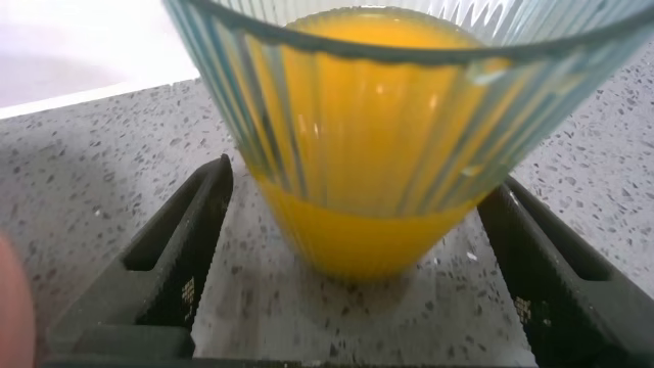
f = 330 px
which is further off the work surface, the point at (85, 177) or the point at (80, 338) It's the point at (80, 338).
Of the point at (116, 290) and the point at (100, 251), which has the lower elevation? It's the point at (100, 251).
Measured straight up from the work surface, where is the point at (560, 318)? It's 4.6 centimetres up.
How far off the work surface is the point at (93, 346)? Its height is 6.2 centimetres.
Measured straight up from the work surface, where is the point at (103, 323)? It's 6.0 centimetres up.
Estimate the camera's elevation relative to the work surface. The camera is at 12.7 centimetres.
